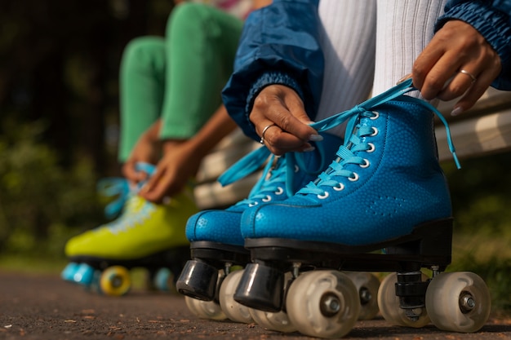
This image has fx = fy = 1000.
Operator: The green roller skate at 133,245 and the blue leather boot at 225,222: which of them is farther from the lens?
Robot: the green roller skate
